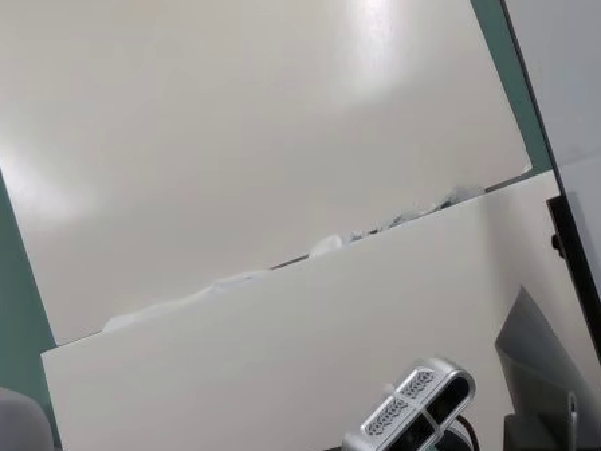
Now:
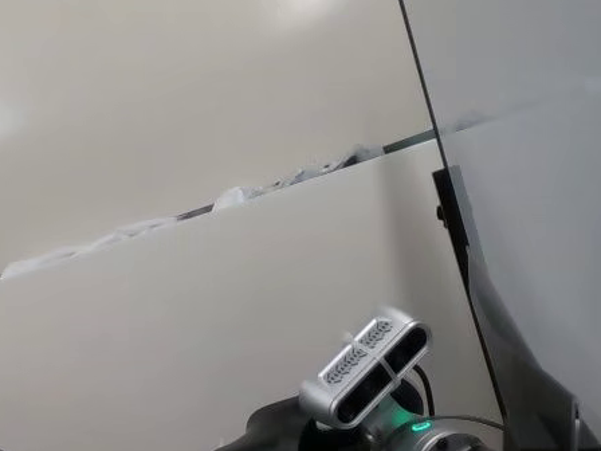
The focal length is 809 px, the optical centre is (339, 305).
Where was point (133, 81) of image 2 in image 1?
[228, 138]
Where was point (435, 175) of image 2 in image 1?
[549, 202]
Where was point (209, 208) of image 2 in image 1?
[305, 257]
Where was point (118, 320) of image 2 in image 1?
[220, 368]
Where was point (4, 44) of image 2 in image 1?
[105, 109]
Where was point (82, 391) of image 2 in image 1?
[184, 441]
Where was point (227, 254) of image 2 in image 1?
[328, 298]
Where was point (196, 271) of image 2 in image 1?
[297, 317]
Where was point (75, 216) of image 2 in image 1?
[172, 271]
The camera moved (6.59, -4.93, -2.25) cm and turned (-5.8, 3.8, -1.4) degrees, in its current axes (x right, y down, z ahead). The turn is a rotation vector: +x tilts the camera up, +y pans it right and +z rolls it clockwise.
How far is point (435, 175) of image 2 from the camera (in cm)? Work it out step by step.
Match in image 1: (549, 202)
Lens distortion: small
Without the rotation = (549, 202) rotated by (5.8, -3.8, 1.4) degrees = (499, 124)
Disparity in x = 499 − 435 = 64 px
Pixels from centre = 499 − 339 = 160 px
Depth = (focal length × move right − pixels from centre × move ahead) ÷ disparity = (809 × 6.59 − 160 × (-2.25)) ÷ 64 = (5331.31 − (-360)) ÷ 64 = 5691.31 ÷ 64 = 88.9 cm
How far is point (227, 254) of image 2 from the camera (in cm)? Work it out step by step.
Match in image 1: (328, 298)
Lens distortion: small
Without the rotation = (328, 298) rotated by (5.8, -3.8, 1.4) degrees = (275, 215)
Disparity in x = 275 − 227 = 48 px
Pixels from centre = 275 − 339 = -64 px
Depth = (focal length × move right − pixels from centre × move ahead) ÷ disparity = (809 × 6.59 − (-64) × (-2.25)) ÷ 48 = (5331.31 − 144) ÷ 48 = 5187.31 ÷ 48 = 108.1 cm
